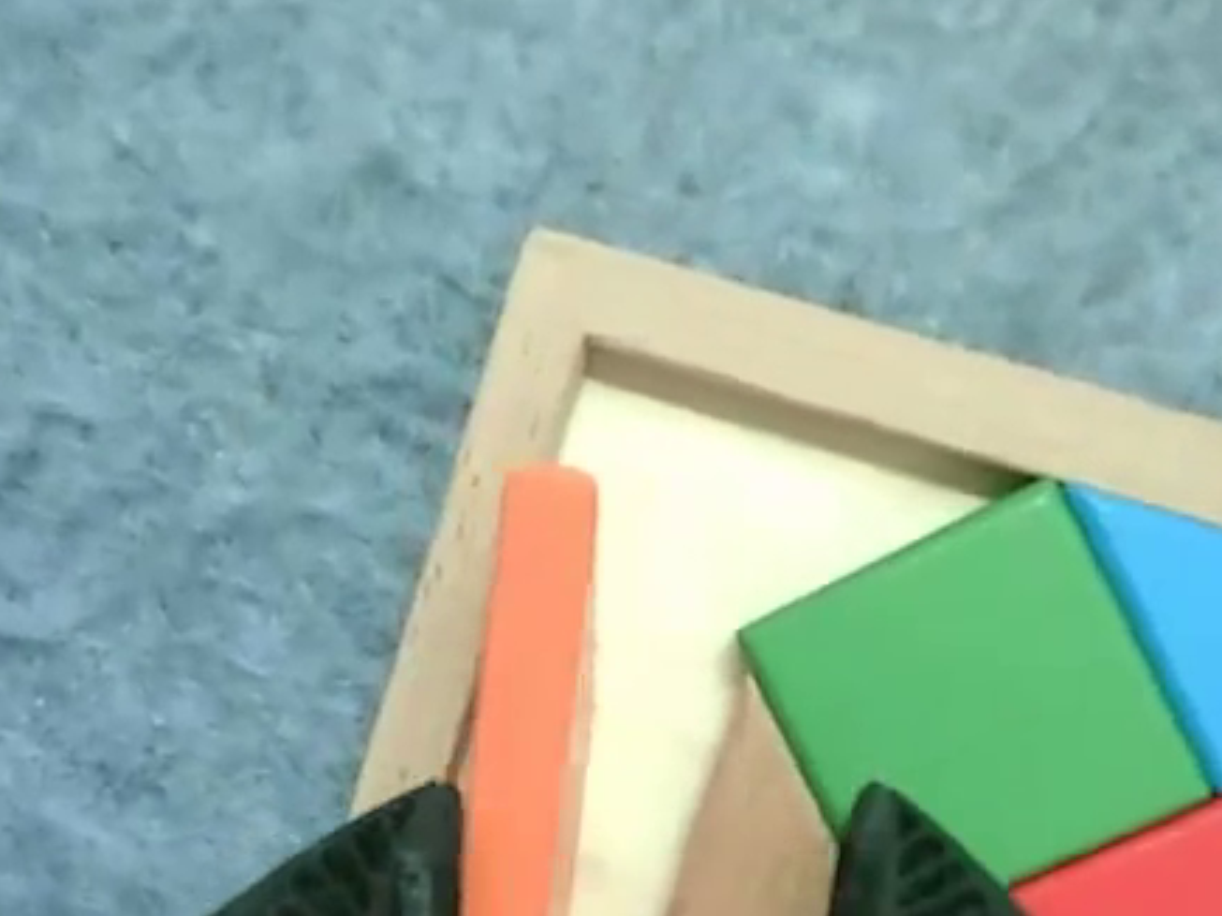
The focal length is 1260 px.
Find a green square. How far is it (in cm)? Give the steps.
Position in the image: (967, 675)
Edge pixels: (817, 790), (1132, 635)
Size in the image = √((1132 - 817)² + (790 - 635)²) = 351 px
Physical size ≈ 3.4 cm
Distance = focal length · physical size / size in the image = 1260 · 3.4 / 351 = 12.2 cm
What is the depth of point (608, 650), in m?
0.141
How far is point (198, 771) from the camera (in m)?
0.152
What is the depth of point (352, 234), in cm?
14.6
